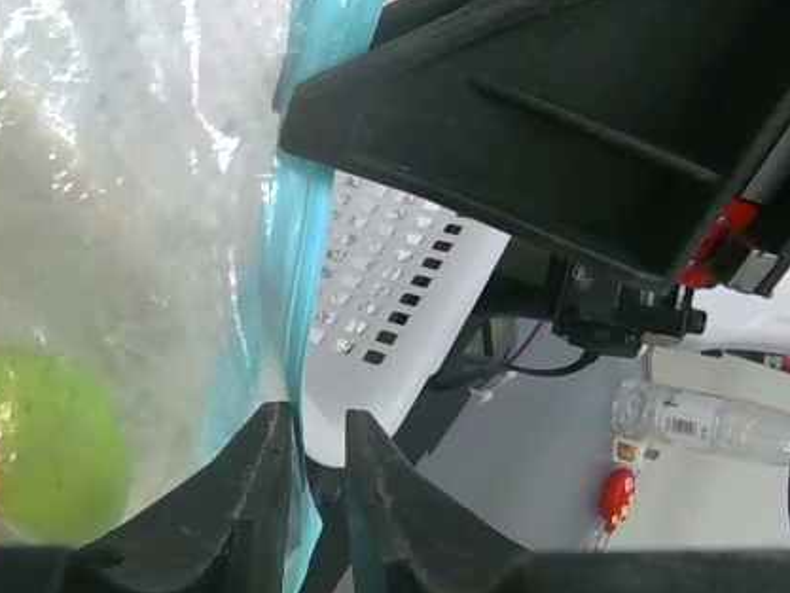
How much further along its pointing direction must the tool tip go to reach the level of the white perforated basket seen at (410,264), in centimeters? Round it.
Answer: Approx. 14 centimeters.
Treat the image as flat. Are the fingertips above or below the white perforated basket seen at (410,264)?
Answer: Below.
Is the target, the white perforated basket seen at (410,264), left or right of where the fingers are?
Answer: right
